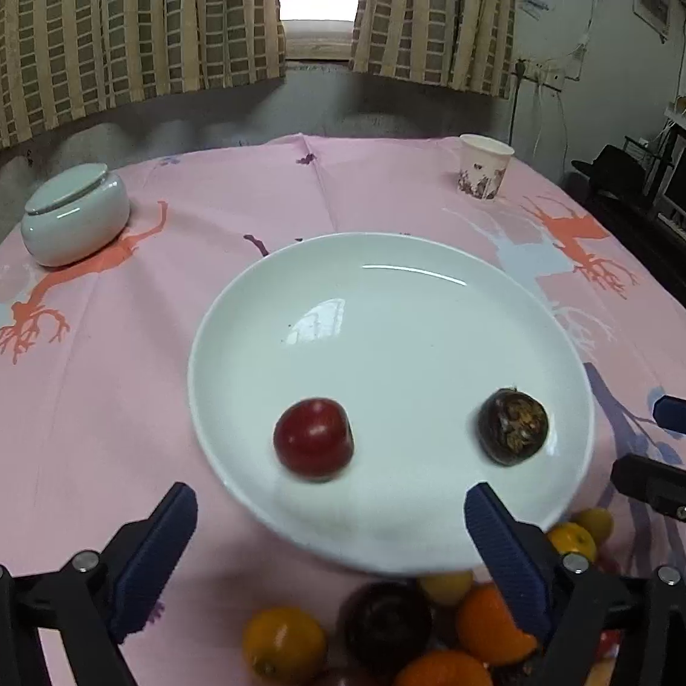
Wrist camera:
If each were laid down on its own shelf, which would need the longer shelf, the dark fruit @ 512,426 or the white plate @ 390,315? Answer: The white plate.
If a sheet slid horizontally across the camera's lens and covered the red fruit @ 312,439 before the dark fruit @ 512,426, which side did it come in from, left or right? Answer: Left.
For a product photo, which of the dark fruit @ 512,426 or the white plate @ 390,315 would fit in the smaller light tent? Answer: The dark fruit.
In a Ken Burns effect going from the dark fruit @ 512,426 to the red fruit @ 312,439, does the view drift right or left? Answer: Left.
